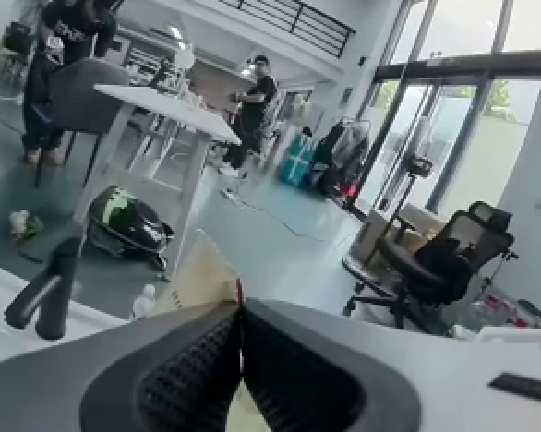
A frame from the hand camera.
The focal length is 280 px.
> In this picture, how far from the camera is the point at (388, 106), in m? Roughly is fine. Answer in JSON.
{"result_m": 4.24}
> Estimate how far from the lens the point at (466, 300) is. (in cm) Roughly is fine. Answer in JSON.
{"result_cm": 186}
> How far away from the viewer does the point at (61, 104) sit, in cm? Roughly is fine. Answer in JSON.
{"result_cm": 106}
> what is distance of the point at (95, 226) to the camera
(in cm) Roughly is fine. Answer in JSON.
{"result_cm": 112}
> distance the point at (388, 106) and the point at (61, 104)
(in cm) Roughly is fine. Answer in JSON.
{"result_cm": 455}
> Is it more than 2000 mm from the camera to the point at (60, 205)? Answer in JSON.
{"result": false}
